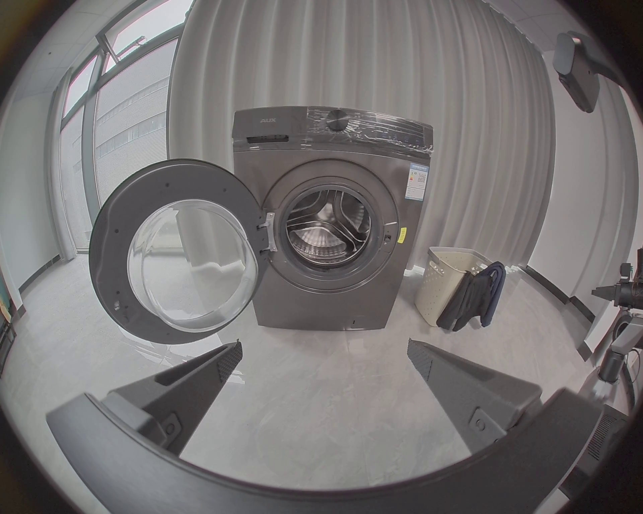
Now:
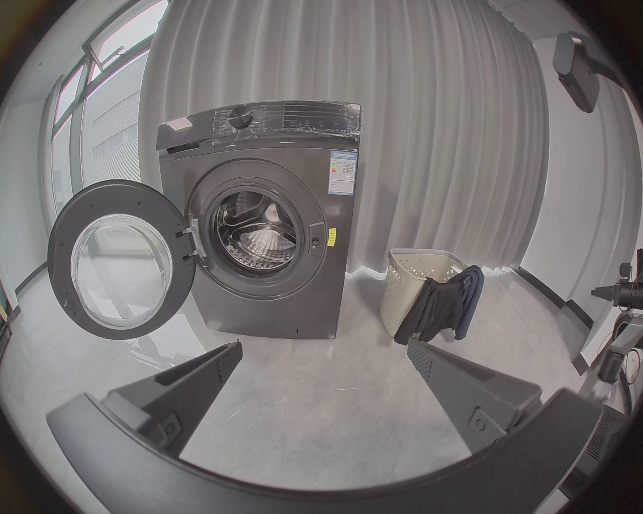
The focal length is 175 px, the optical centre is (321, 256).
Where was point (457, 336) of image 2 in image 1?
[483, 324]
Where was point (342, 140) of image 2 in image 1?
[420, 155]
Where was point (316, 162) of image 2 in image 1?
[398, 170]
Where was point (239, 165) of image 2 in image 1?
[329, 165]
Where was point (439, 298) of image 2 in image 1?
[474, 289]
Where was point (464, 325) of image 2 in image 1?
[490, 313]
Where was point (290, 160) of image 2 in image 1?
[378, 167]
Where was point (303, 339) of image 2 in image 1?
[355, 330]
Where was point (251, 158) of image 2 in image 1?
[342, 160]
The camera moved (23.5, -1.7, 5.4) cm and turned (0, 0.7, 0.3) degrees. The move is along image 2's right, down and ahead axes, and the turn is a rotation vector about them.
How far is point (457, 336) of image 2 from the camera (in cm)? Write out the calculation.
In image 1: (483, 324)
Lens distortion: too large to triangulate
Depth: about 63.7 cm
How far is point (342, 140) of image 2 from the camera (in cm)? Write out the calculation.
In image 1: (420, 155)
Lens distortion: too large to triangulate
Depth: about 38.6 cm
